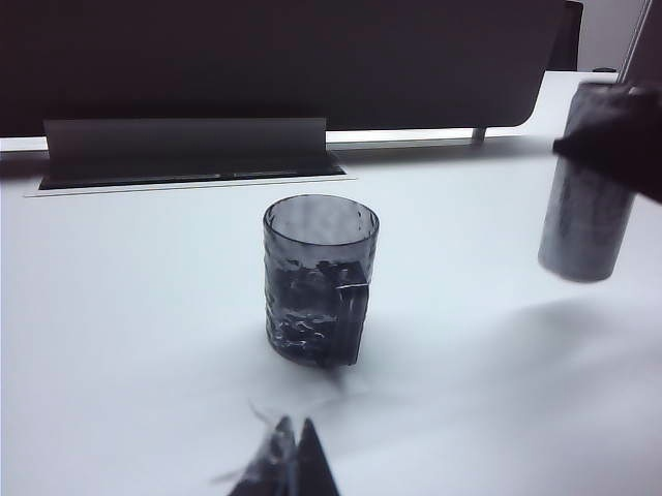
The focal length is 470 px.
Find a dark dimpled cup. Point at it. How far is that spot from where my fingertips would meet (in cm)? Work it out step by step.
Where the fingertips would meet: at (293, 437), depth ≈ 9.5 cm
Dark dimpled cup: at (316, 274), depth ≈ 28.8 cm
Ahead = object depth - fingertip depth = 28.8 - 9.5 = 19.3 cm
Right of the fingertips ≈ -0.5 cm
Down from the fingertips ≈ -2.2 cm
Distance = √(ahead² + right² + down²) = √(19.3² + (-0.5)² + (-2.2)²) = 19.4 cm
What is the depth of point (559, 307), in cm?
41.0
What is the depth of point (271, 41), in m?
0.621
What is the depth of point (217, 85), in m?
0.630
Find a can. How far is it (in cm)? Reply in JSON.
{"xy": [584, 206], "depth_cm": 34.2}
